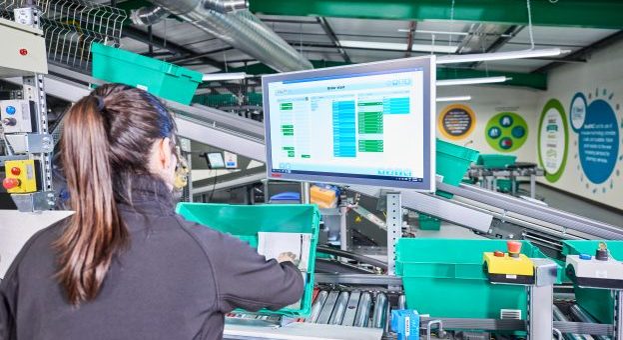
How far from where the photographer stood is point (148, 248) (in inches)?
26.7

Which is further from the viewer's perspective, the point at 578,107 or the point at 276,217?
the point at 578,107

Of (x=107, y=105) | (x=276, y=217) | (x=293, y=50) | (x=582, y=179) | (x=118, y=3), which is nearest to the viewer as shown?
(x=107, y=105)

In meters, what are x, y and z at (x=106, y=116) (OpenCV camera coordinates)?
(-0.36, -0.09, 0.70)

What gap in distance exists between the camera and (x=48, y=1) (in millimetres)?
2072

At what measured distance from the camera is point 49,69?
229cm

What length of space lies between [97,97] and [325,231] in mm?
2707

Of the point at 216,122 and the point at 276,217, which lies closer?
the point at 276,217

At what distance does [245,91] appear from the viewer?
24.7ft

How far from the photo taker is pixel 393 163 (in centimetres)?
124

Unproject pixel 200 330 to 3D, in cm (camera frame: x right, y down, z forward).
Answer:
(-19, 28, 71)

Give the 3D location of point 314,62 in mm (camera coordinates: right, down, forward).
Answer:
(83, -2538, 9586)

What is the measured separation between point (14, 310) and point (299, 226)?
0.74 m

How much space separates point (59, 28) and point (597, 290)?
3087mm

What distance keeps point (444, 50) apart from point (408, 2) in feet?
12.6

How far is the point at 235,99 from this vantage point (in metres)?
7.48

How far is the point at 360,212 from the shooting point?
3070 millimetres

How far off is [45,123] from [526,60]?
368 inches

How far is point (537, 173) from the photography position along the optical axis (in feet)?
21.6

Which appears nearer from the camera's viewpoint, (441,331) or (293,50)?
(441,331)

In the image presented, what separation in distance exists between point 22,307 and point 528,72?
1140 cm

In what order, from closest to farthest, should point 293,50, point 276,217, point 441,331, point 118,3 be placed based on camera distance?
point 441,331, point 276,217, point 118,3, point 293,50

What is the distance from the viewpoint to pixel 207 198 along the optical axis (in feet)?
14.4
